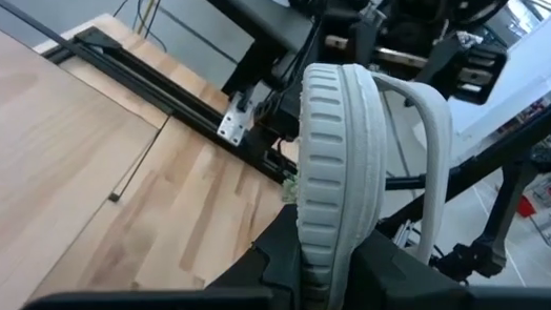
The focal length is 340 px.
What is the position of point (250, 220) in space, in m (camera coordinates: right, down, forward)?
(-0.043, 0.114, 0.595)

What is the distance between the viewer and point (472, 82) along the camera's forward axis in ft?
1.093

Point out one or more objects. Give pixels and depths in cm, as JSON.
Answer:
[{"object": "strap", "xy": [436, 158], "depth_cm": 10.4}]

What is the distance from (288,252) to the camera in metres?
0.072

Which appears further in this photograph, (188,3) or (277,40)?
(188,3)

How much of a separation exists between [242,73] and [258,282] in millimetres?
936

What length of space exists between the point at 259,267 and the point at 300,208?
0.82 inches

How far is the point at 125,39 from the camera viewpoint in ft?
2.308

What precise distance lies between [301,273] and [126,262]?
40.3cm

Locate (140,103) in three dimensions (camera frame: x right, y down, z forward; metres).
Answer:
(-0.241, -0.092, 0.613)

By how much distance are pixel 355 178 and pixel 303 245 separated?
2.1cm

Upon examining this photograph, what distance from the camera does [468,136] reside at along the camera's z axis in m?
4.012

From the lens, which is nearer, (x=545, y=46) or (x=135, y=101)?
(x=135, y=101)

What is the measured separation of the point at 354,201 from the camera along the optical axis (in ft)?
0.258

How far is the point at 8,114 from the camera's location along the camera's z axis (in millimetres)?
293

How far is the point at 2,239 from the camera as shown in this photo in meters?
0.231

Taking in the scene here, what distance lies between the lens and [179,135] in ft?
2.053

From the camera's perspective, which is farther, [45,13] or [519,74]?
[519,74]
